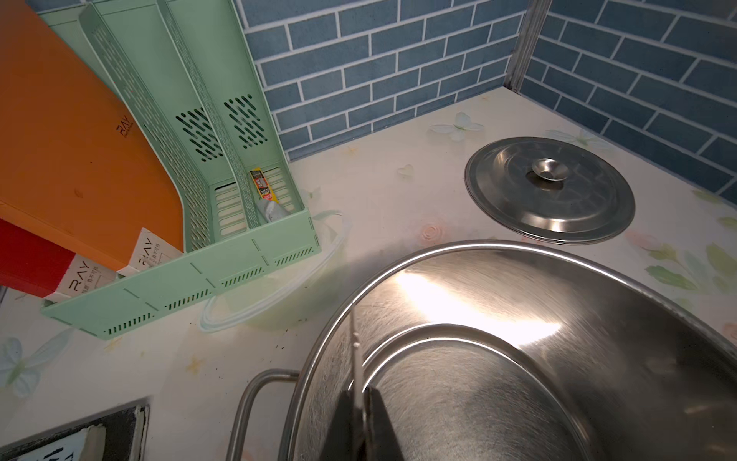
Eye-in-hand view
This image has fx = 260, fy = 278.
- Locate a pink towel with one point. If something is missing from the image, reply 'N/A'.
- N/A
- Quick one: depth of the pot at pixel (x=518, y=255)? Round it. Don't use digits. If something is missing from the image, reply 'N/A'.
- twenty centimetres
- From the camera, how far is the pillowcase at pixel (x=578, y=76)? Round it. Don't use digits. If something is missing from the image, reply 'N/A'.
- N/A
- How far away from the viewer does the point at (x=150, y=180) sit? Round it. Don't use digits.
- thirty-eight centimetres
